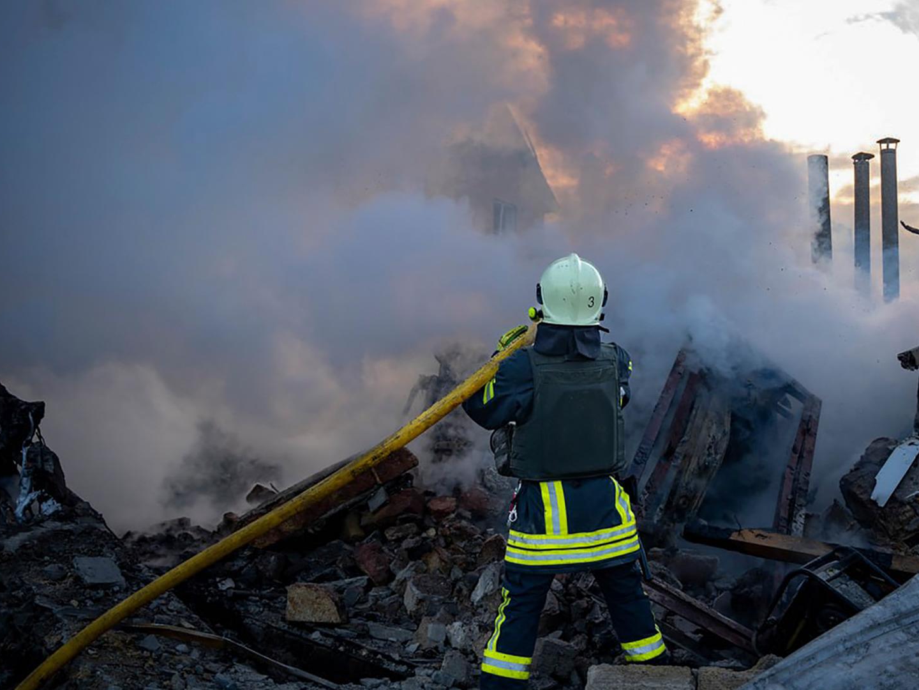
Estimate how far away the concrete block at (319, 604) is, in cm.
446.5
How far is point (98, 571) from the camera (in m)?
4.125
